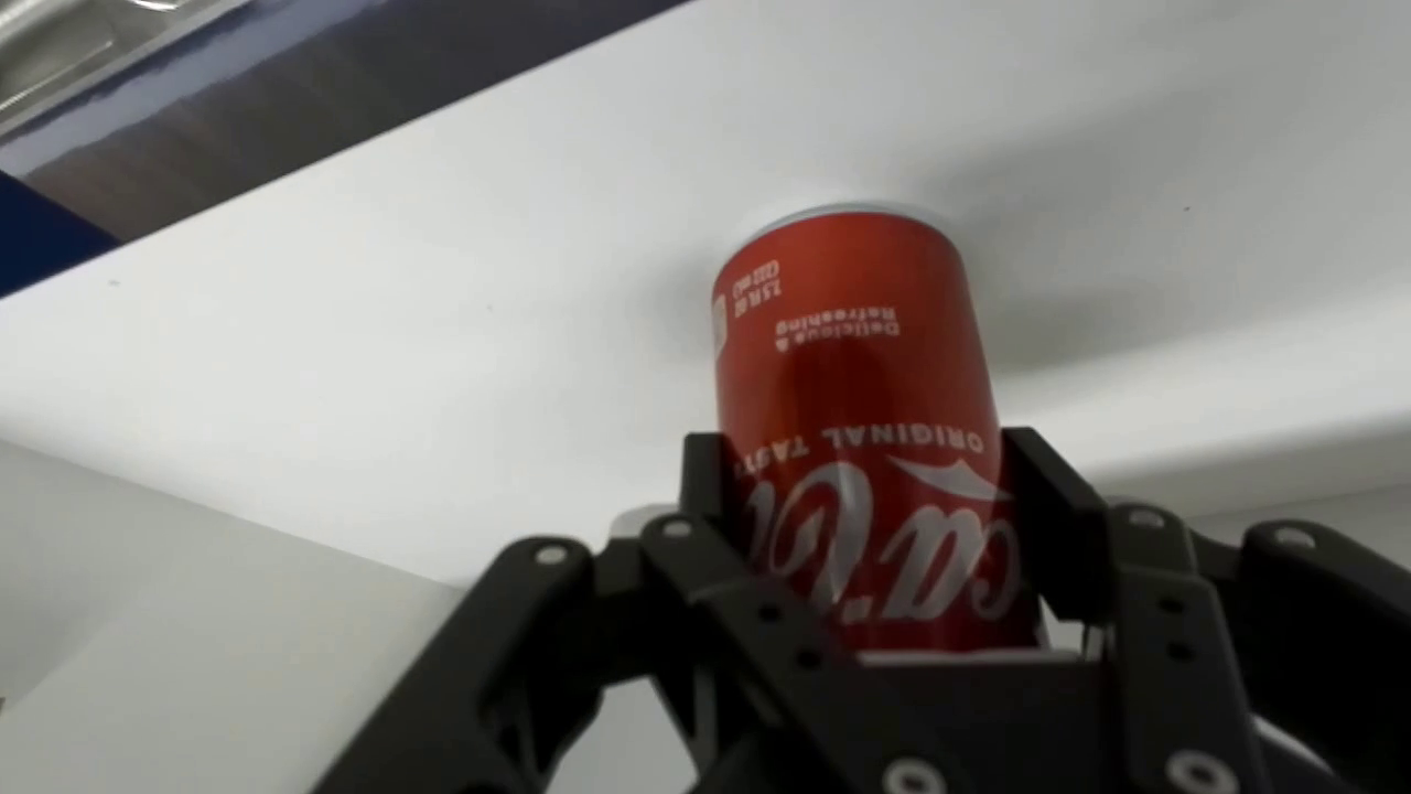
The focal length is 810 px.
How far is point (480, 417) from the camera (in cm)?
24.6
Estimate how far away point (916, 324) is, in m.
0.150
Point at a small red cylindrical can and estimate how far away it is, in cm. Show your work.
Position in the image: (860, 426)
Edges: (733, 469), (996, 412)
Apparent span = √((996 - 733)² + (469 - 412)²) = 269 px
True span ≈ 5.0 cm
Depth = focal length × true span / apparent span = 810 × 5.0 / 269 = 15.1 cm
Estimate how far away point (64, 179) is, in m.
0.992
